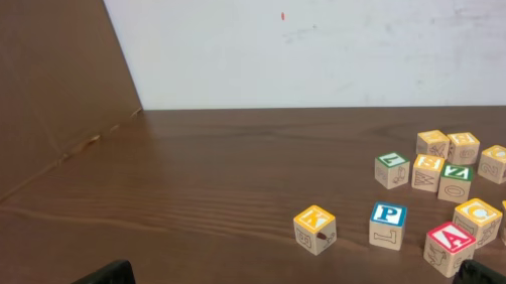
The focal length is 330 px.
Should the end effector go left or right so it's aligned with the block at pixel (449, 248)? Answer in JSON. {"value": "right"}
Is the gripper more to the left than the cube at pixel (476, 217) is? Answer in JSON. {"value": true}
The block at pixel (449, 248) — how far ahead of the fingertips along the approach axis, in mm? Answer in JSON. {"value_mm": 138}
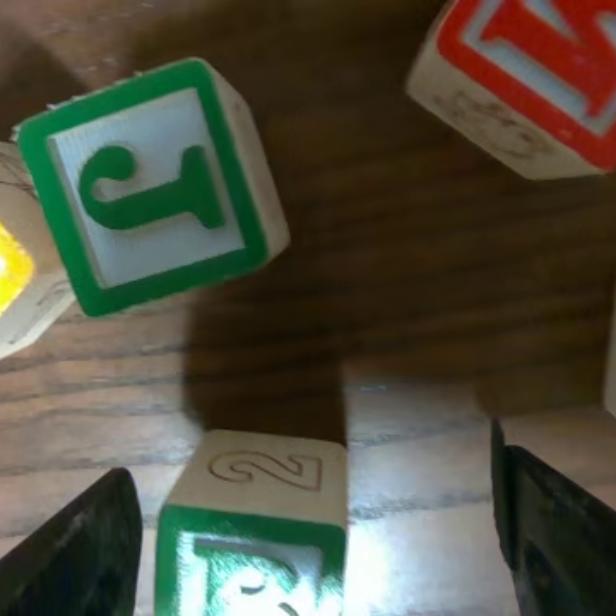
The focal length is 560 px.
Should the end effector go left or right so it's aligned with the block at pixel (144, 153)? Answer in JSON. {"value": "left"}
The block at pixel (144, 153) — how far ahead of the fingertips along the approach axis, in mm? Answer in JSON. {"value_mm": 7}
